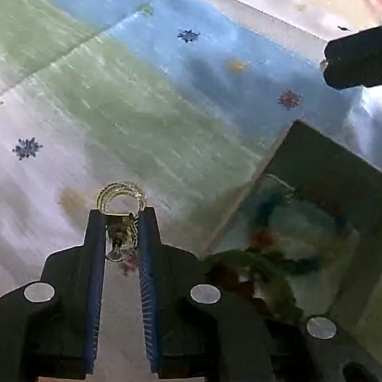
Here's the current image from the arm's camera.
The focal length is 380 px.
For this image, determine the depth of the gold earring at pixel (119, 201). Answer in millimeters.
That's 129 mm.
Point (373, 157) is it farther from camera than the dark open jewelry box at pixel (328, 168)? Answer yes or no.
Yes.
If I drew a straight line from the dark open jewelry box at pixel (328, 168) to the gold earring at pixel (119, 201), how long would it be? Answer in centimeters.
Estimated: 15 cm.
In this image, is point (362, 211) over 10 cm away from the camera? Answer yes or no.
Yes.
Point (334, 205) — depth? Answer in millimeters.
About 253 mm.
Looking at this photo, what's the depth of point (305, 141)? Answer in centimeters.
About 23 cm from the camera.
